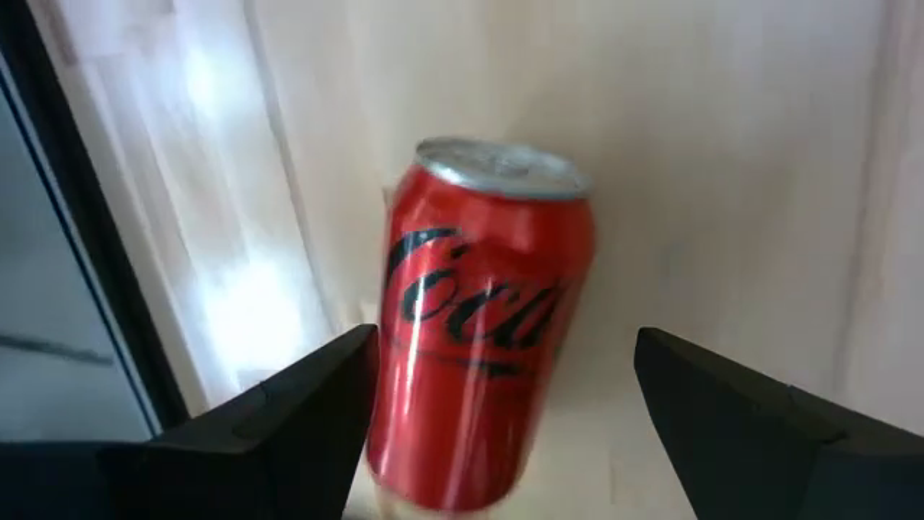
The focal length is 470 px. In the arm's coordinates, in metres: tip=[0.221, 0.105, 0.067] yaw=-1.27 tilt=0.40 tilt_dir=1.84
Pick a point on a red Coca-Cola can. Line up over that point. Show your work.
Red Coca-Cola can: pixel (477, 325)
Where the gripper would land: (518, 331)
Gap right in the picture ≈ -0.009 m
Gap up in the picture ≈ 0.003 m
Picture right, in the arm's axes = (cos(yaw), sin(yaw)) = (cos(-1.27), sin(-1.27)) = (0.296, -0.955)
Picture up, in the arm's axes = (-sin(yaw), cos(yaw)) = (0.955, 0.296)
Move = gap right · picture right + gap up · picture up = -0.009 · (0.296, -0.955) + 0.003 · (0.955, 0.296) = (0.000, 0.009) m
New position = tip + move = (0.221, 0.105) + (0.000, 0.009) = (0.221, 0.114) m
Length of the move = √(0.000² + 0.009²) = 0.009 m
Lined up to begin with (within 0.02 m)? 0.009 < 0.02, so yes
